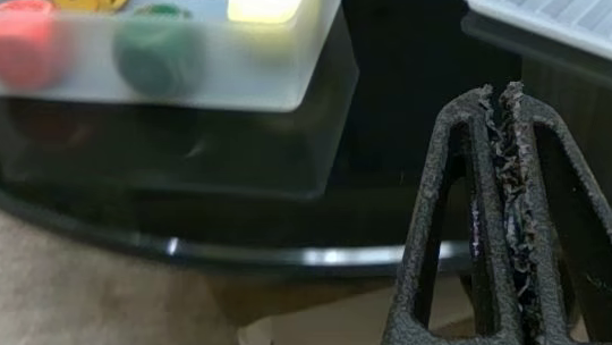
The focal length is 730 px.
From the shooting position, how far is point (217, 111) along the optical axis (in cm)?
52.4

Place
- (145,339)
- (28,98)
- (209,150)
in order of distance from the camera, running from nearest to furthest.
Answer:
(209,150)
(28,98)
(145,339)

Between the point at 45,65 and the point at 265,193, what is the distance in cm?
18.7

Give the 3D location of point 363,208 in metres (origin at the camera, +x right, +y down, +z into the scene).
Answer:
(0.034, 0.020, 0.437)

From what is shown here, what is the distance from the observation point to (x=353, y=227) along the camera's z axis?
1.401ft

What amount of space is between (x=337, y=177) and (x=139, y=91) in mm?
159

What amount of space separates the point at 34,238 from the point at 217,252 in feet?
2.295

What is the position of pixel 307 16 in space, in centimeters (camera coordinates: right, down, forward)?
(0.2, -10.2, 48.5)

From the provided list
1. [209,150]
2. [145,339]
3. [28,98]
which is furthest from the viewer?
[145,339]

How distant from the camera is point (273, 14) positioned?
0.508 m

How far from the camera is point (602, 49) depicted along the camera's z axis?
0.509m

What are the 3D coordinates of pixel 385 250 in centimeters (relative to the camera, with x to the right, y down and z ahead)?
(4.4, 4.2, 40.9)

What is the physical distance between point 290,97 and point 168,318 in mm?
495

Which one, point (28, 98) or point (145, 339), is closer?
point (28, 98)

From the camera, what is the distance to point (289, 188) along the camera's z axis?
458 millimetres

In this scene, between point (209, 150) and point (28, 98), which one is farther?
point (28, 98)

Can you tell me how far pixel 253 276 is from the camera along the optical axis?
42.2 centimetres

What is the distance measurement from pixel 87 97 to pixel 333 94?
17.1 centimetres

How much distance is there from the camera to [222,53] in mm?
483

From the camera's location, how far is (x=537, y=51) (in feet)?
1.739

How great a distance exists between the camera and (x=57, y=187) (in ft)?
1.589

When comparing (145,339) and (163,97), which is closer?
(163,97)

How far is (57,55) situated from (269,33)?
152mm
